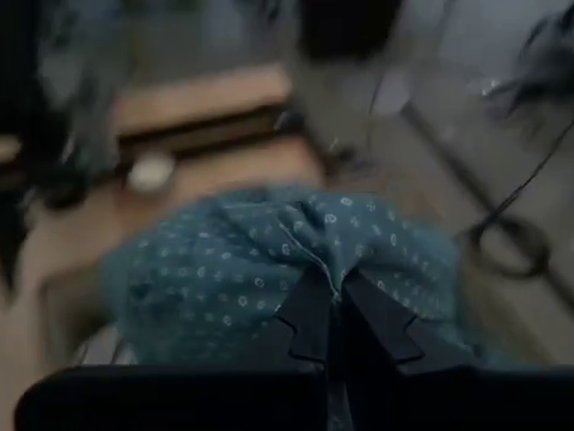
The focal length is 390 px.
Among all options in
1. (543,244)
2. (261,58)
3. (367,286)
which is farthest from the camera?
(261,58)

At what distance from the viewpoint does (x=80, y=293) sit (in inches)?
18.47

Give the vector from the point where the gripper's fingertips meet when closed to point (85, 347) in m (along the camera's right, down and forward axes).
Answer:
(-0.238, 0.129, 0.325)

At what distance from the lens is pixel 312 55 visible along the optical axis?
2125 millimetres

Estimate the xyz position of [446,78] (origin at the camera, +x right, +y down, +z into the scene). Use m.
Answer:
(0.903, -0.774, 2.156)

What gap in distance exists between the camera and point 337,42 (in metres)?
2.074

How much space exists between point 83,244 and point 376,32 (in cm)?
200.6

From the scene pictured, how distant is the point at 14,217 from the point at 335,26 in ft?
6.554

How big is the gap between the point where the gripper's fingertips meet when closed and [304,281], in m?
0.017

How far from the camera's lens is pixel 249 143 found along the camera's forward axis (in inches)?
24.66

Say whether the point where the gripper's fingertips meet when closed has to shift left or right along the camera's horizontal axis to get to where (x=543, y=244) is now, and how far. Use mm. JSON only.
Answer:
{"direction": "right", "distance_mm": 1033}

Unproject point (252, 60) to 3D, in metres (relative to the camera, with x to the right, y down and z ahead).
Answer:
(-0.186, -0.850, 2.126)

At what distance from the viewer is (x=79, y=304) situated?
0.461 m

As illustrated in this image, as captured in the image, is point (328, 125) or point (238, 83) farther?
point (328, 125)

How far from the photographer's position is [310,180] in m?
0.590

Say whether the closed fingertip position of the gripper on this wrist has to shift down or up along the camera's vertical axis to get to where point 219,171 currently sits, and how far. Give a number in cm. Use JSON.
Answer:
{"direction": "up", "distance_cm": 8.5}

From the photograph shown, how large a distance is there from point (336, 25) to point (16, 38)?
185.7cm

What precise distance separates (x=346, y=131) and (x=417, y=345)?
6.055ft

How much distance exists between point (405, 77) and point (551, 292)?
131.7 cm

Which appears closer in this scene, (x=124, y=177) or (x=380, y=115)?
(x=124, y=177)

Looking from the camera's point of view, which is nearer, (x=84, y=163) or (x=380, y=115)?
(x=84, y=163)

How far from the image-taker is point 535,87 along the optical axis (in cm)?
209.9

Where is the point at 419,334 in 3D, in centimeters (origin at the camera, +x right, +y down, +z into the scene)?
(2.3, 2.1, 6.7)

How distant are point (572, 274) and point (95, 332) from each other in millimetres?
1682

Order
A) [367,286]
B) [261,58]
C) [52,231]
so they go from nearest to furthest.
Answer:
1. [367,286]
2. [52,231]
3. [261,58]

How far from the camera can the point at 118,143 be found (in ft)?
1.959

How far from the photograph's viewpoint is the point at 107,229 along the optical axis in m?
0.522
